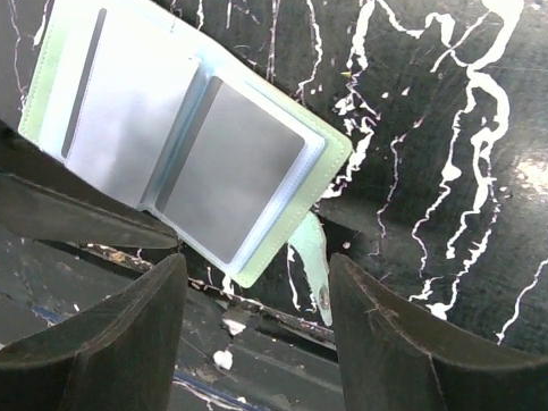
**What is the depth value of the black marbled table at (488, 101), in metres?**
~0.177 m

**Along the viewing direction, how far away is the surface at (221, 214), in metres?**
~0.230 m

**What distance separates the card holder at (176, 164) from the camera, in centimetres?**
~22.9 cm

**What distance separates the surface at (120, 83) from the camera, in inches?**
~8.7 in

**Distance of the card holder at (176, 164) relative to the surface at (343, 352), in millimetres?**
~139 mm

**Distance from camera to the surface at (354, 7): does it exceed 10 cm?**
Yes

